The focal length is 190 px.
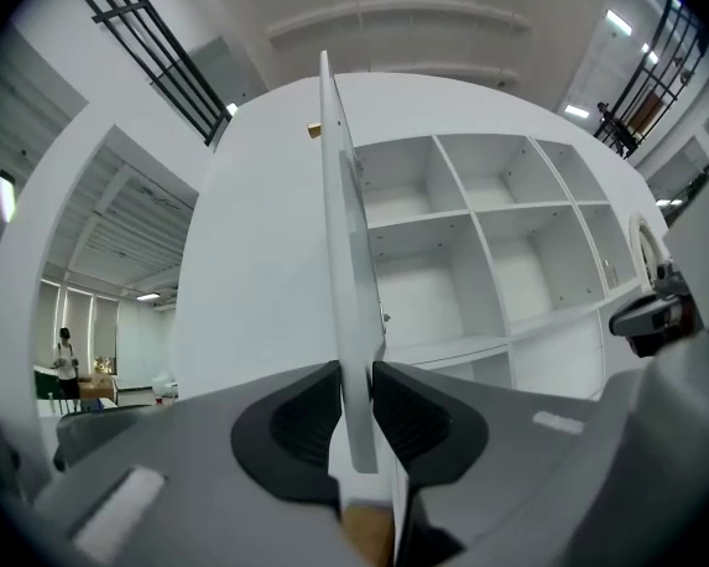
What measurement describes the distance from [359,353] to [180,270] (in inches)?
55.80

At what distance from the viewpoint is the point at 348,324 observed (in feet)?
0.364

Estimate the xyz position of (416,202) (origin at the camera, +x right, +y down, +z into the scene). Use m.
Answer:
(0.245, -0.320, 0.681)

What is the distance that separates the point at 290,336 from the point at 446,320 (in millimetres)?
545

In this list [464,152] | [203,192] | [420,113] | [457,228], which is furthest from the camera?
[203,192]

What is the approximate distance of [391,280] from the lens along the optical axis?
632 millimetres

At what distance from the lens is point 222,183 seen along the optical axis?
36.92 inches

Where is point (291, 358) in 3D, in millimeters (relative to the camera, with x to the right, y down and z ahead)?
(-227, 272, 633)

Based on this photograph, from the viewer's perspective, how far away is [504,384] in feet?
1.095

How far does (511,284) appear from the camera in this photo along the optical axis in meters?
0.556

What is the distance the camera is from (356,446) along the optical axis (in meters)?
0.098

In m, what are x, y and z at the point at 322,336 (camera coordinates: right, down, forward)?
(-0.111, 0.183, 0.631)

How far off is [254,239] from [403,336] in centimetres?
74.4

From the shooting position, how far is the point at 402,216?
682 mm

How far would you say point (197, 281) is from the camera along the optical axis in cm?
80.5

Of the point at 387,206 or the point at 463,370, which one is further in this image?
the point at 387,206

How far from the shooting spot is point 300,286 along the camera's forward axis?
68.4 centimetres

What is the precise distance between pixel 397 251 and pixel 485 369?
435mm

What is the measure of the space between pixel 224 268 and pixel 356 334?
3.005 ft

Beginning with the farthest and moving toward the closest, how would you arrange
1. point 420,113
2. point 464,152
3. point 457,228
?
point 420,113
point 464,152
point 457,228

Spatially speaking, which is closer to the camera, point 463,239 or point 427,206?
point 463,239

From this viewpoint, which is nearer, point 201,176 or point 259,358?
point 259,358

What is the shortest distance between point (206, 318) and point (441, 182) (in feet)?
3.693
